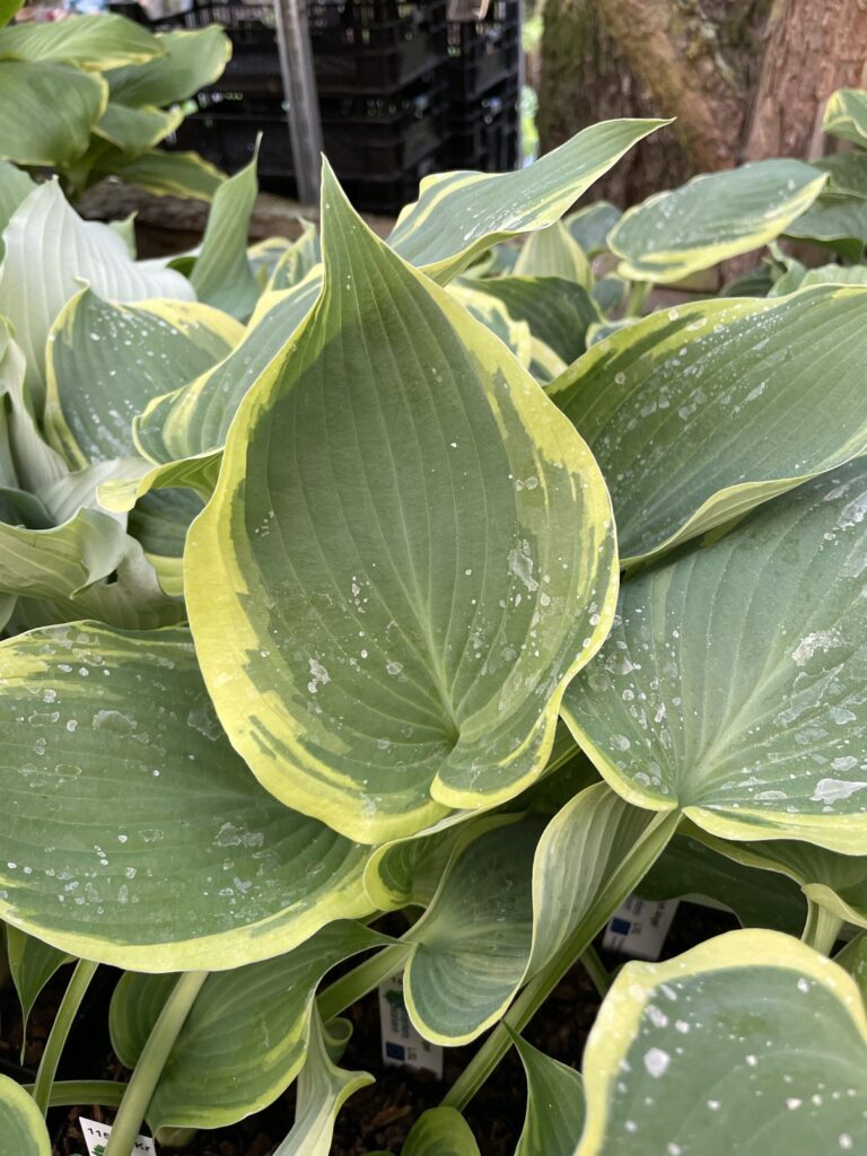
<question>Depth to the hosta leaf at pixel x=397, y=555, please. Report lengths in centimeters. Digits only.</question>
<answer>49.4</answer>
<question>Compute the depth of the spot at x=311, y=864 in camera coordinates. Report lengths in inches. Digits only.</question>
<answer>20.1</answer>
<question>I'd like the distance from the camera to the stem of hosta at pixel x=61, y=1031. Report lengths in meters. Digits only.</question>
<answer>0.548</answer>
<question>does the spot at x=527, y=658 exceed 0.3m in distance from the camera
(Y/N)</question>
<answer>Y.</answer>
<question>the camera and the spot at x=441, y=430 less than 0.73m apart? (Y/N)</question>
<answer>Y.</answer>
